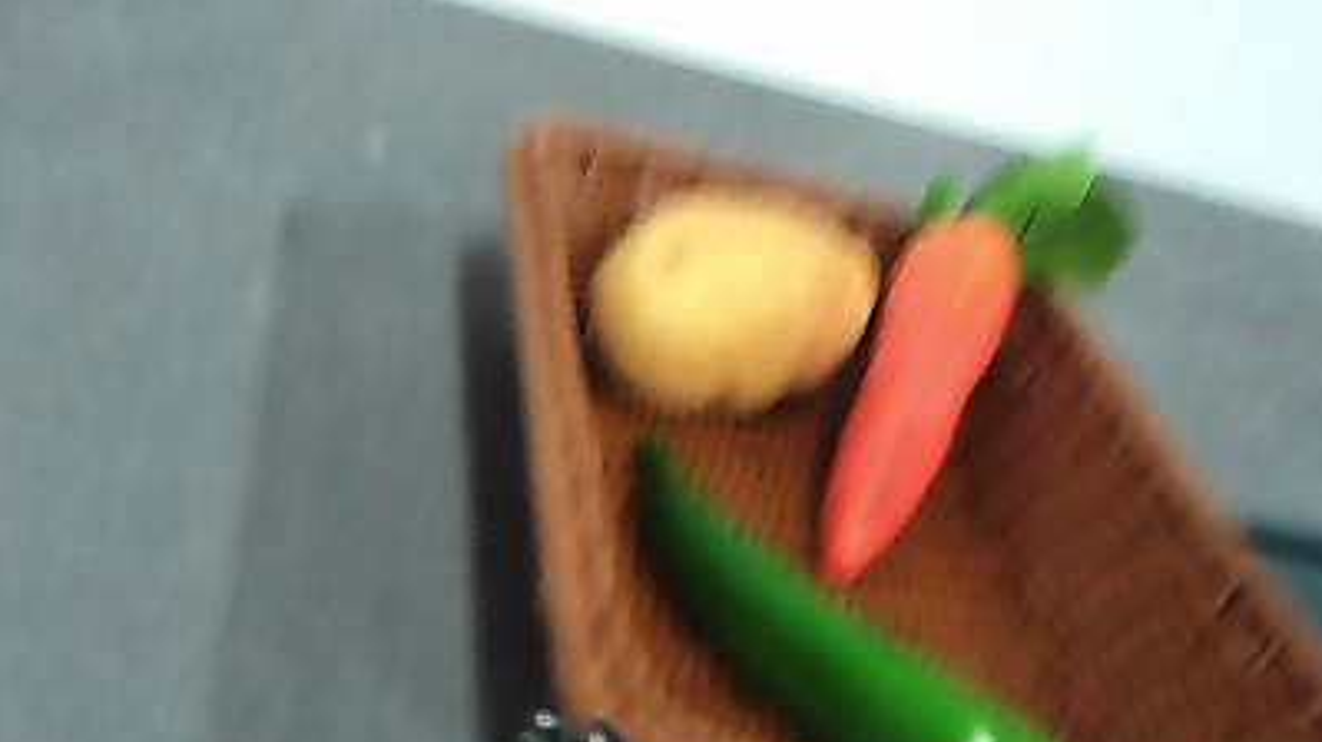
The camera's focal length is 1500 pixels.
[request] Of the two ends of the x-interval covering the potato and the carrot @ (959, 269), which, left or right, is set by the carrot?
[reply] Right
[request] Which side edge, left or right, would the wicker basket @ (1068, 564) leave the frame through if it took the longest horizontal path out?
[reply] Left
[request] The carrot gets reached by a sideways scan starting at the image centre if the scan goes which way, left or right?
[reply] Right
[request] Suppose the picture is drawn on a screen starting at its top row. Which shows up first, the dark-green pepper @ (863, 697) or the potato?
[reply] The potato
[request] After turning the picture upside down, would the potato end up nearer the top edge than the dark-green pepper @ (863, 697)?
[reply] No
